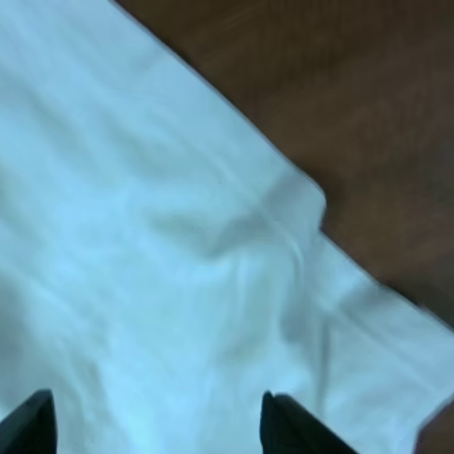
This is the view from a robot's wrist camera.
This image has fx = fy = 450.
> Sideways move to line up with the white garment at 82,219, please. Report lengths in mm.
left 47 millimetres
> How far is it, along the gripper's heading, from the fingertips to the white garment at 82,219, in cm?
approx. 15.3 centimetres
